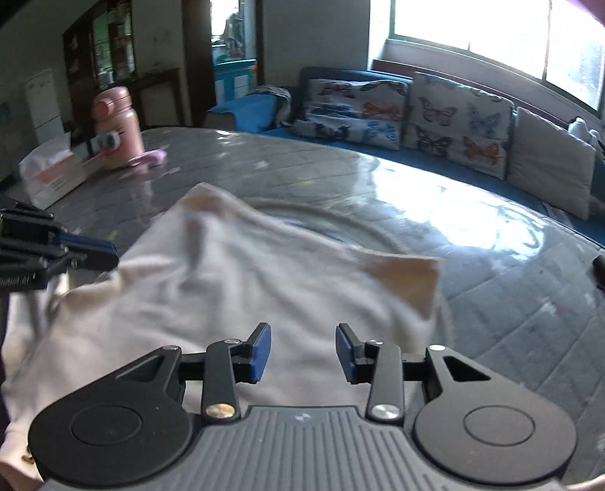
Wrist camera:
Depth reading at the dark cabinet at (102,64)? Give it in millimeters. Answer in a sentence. I'd say 2490 mm.
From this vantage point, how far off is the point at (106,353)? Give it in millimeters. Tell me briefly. Somewhere near 172 mm.
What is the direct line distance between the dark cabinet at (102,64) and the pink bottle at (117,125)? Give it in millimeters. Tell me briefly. approx 4230 mm
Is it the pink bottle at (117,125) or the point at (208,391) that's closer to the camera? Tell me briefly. The point at (208,391), by the look of it.
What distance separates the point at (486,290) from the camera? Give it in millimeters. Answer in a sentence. It's about 225 mm away.
